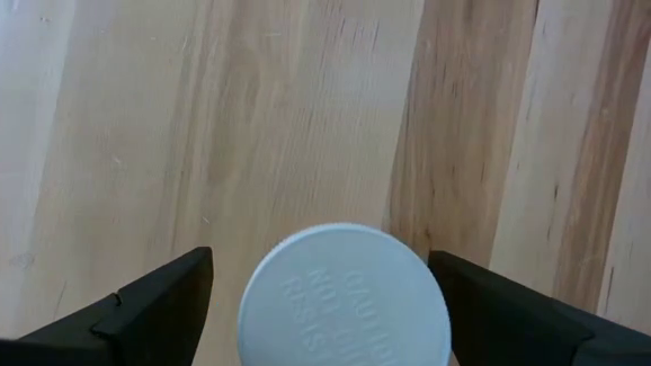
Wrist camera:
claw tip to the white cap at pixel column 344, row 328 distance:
0.035 meters
